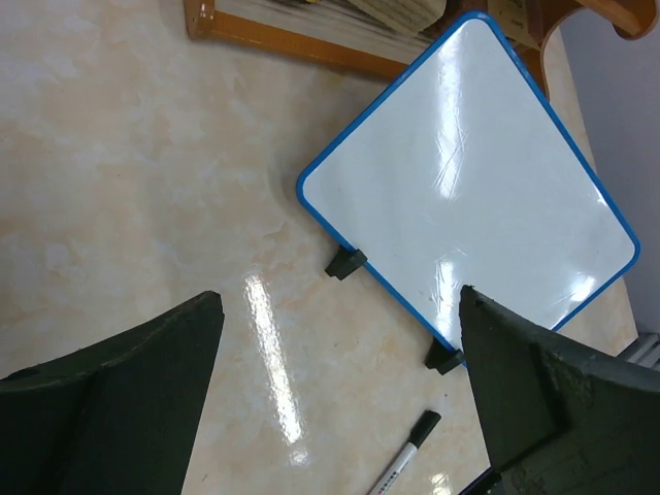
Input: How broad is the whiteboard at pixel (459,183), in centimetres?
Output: It measures about 21.1 centimetres.
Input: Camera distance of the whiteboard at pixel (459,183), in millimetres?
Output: Estimated at 350 millimetres.
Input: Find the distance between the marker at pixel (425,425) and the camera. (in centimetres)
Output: The camera is 39.6 centimetres from the marker at pixel (425,425).
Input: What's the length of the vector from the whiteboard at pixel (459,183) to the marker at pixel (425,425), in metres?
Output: I get 0.237 metres.
